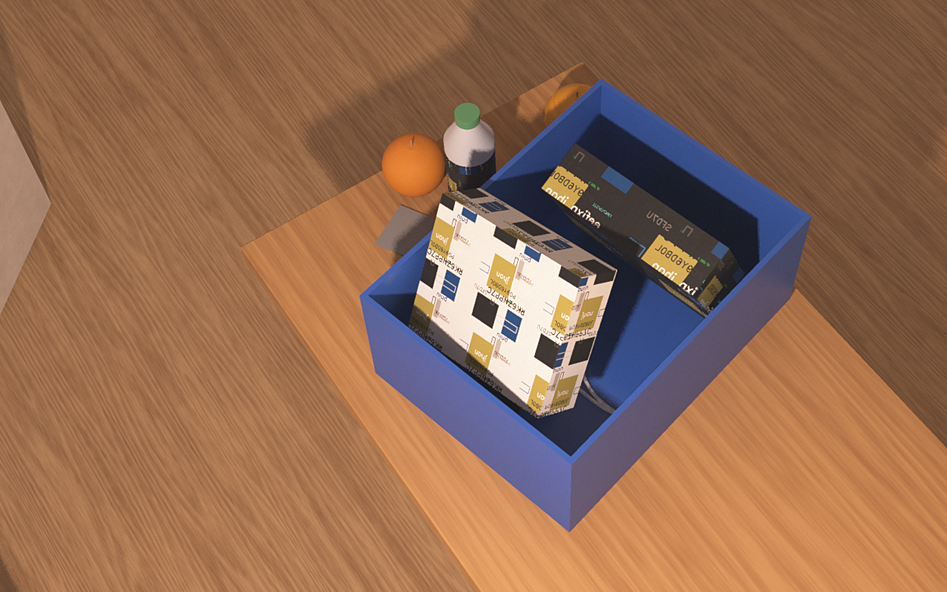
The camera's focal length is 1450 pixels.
[INFO] the box located at (644, 231) camera range: 1.57 metres
[INFO] the tile located at (405, 230) depth estimate: 1.80 metres
[INFO] the spot at pixel (653, 361) or the spot at pixel (868, 176) nearer camera: the spot at pixel (653, 361)
